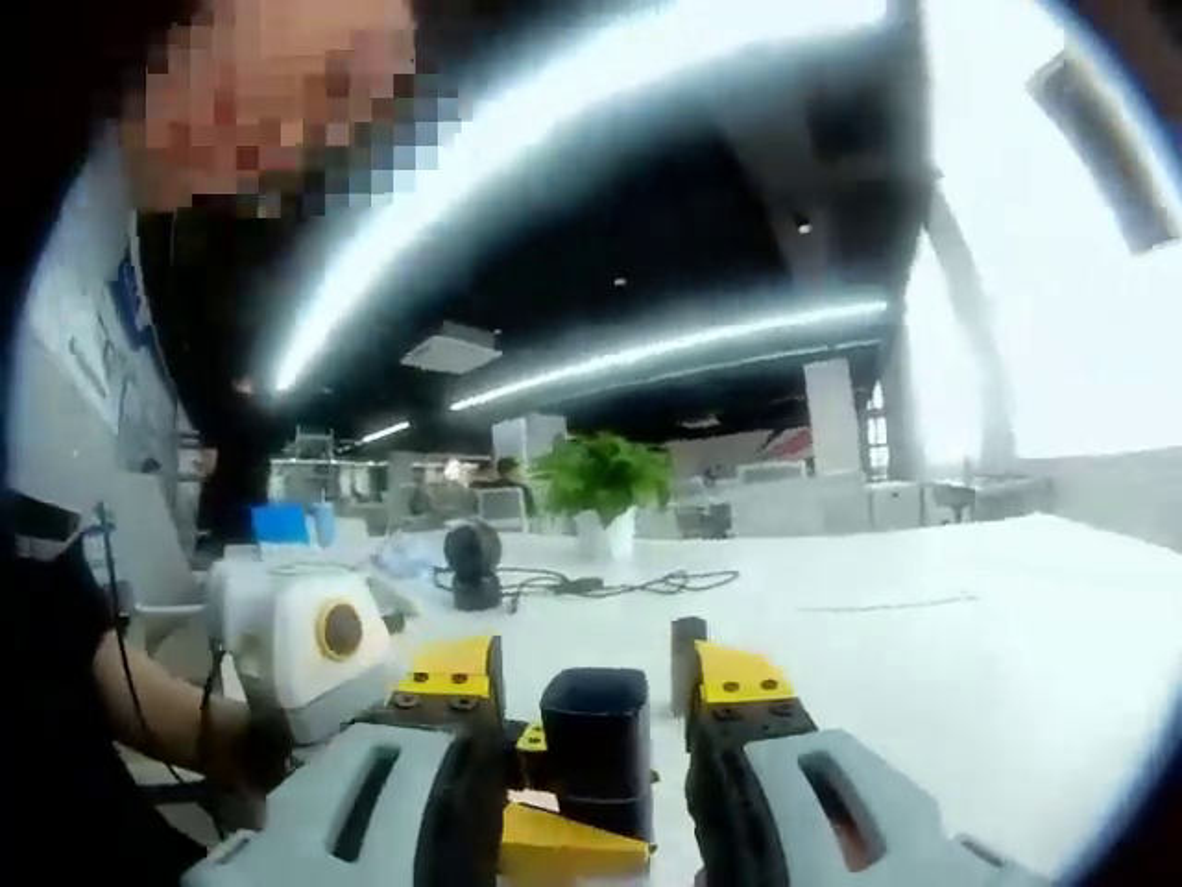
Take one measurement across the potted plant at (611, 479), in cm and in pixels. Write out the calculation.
Physical size ≈ 23.6 cm
Endpoints: (572, 517), (646, 447)
Size in the image = √((646 - 572)² + (517 - 447)²) = 102 px
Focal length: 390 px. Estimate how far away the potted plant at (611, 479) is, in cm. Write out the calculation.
Distance from the camera = focal length × physical size / size in the image = 390 × 23.6 / 102 = 90.2 cm
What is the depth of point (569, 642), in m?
0.427
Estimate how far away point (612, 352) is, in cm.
406.7
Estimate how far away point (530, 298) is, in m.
3.088
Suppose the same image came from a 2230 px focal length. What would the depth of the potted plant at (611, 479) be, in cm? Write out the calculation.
Distance from the camera = focal length × physical size / size in the image = 2230 × 23.6 / 102 = 516.0 cm
